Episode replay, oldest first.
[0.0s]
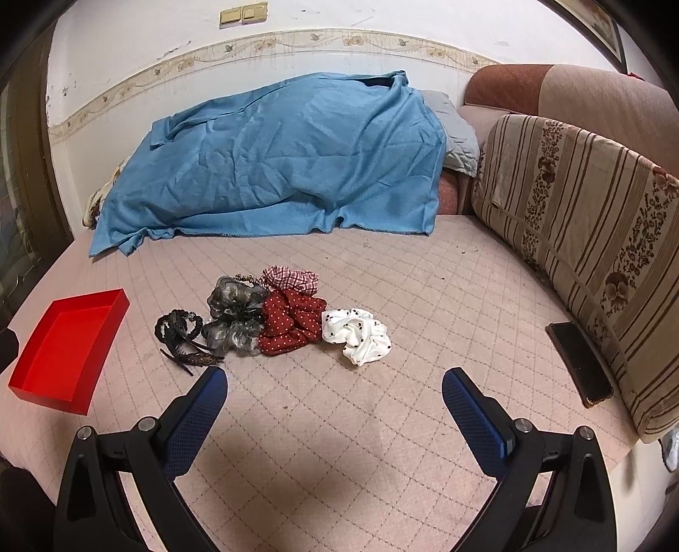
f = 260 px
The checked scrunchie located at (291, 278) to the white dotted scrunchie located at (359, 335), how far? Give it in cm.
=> Around 11.6 cm.
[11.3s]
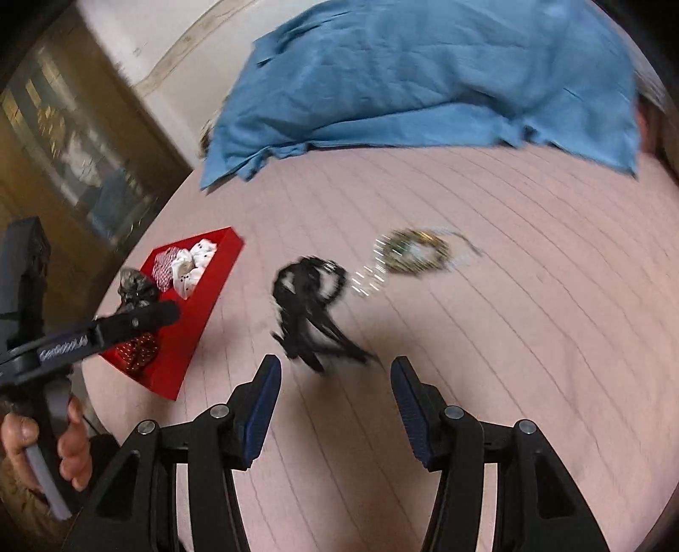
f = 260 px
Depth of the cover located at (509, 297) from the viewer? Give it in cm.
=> 18.0 cm from the camera.
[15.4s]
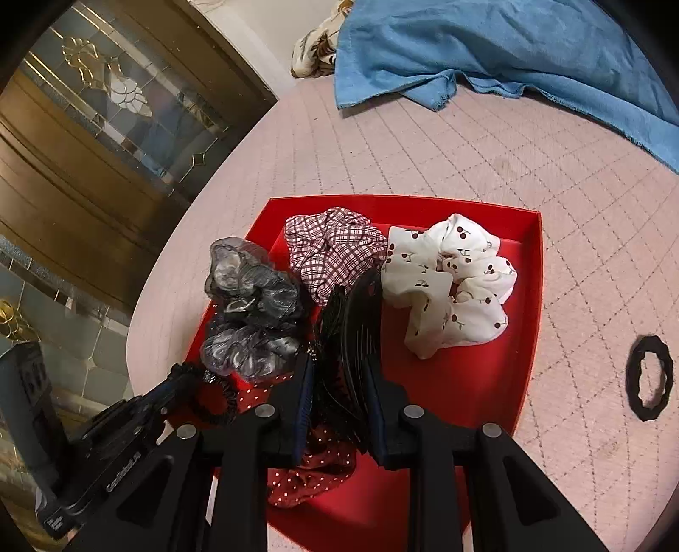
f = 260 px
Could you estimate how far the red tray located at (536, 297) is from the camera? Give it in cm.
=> Roughly 10.9 cm from the viewpoint.
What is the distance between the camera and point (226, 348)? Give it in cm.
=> Close to 17.7 cm.
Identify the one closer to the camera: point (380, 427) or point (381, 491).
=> Point (380, 427), it seems.
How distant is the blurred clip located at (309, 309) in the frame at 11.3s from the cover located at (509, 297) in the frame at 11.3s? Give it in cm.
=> I get 16.9 cm.
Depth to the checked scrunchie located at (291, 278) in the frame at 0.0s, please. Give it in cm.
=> Close to 33.0 cm.
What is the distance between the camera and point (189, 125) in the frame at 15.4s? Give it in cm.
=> The camera is 65.7 cm from point (189, 125) in the frame at 15.4s.
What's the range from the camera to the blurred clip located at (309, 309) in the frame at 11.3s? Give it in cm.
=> It's 21.7 cm away.
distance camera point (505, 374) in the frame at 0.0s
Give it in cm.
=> Roughly 26.9 cm from the viewpoint.
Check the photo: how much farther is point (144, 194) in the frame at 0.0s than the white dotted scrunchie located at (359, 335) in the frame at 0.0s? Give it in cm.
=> Point (144, 194) in the frame at 0.0s sits 23.7 cm further back.
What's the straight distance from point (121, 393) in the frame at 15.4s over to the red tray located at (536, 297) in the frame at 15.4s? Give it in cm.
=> Looks like 120.1 cm.
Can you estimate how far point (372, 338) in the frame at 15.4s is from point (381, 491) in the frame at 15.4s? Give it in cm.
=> ~9.7 cm
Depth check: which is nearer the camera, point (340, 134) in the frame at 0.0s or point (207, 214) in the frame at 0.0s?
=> It's point (340, 134) in the frame at 0.0s.
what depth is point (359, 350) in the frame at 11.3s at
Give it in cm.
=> Around 20.0 cm.
